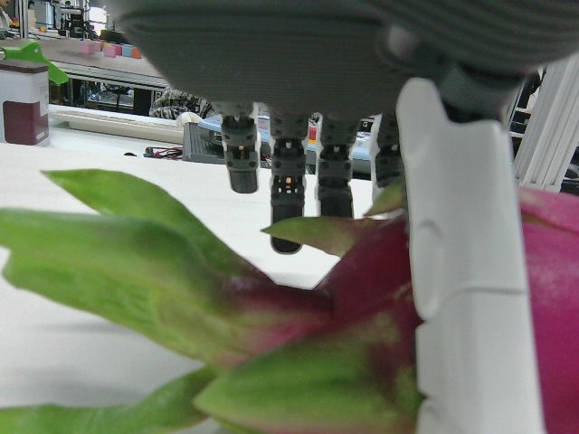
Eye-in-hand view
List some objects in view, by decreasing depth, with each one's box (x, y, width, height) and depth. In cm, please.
1. green plastic clamp: [0, 41, 69, 44]; 79.7 cm
2. white and maroon container: [0, 60, 49, 86]; 62.5 cm
3. pink dragon fruit: [0, 171, 579, 263]; 9.2 cm

